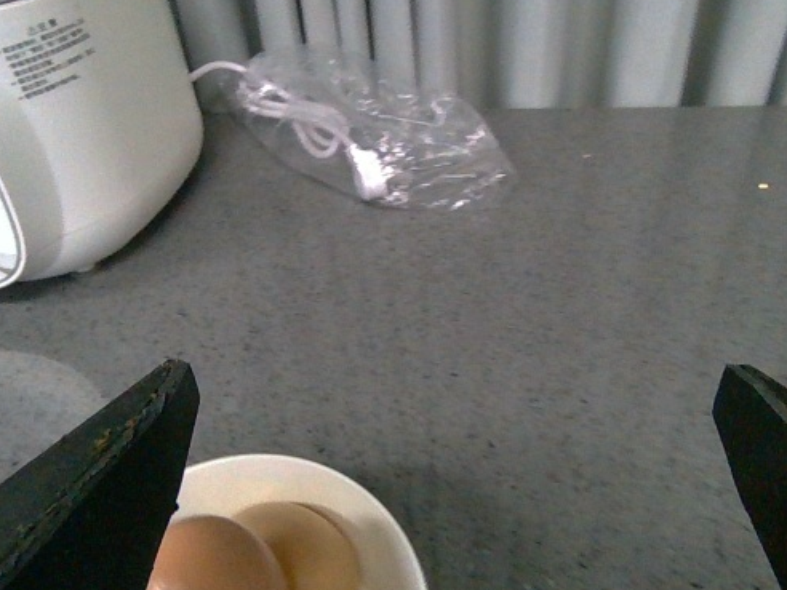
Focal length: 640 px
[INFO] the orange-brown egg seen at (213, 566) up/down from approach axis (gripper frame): Down by 3.0 inches
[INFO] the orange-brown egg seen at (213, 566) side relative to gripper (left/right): Left
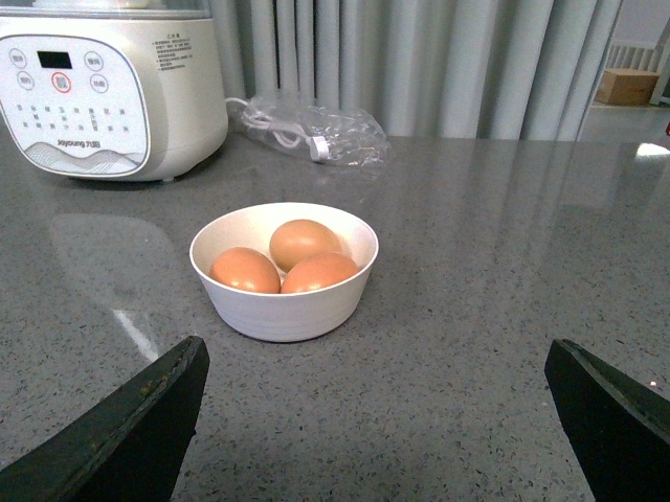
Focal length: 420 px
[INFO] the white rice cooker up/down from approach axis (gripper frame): Up by 0.6 inches
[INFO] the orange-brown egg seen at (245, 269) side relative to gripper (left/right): Left
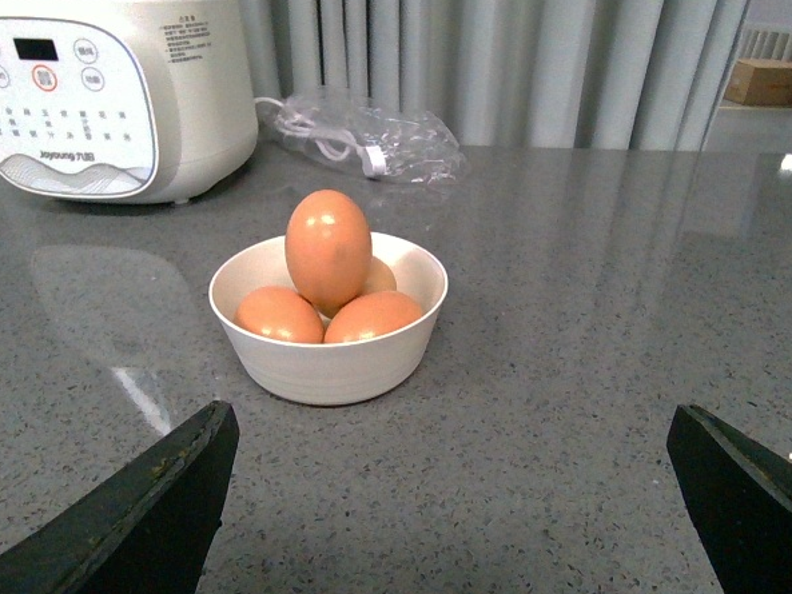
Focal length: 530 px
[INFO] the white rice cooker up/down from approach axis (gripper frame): Up by 0.6 inches
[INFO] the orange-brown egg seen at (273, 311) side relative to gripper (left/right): Left
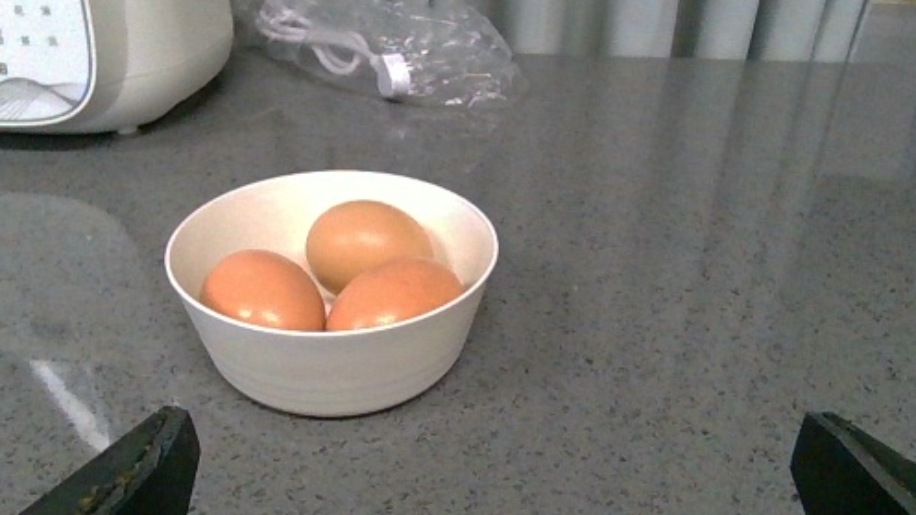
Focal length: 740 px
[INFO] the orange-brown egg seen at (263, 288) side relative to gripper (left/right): Left
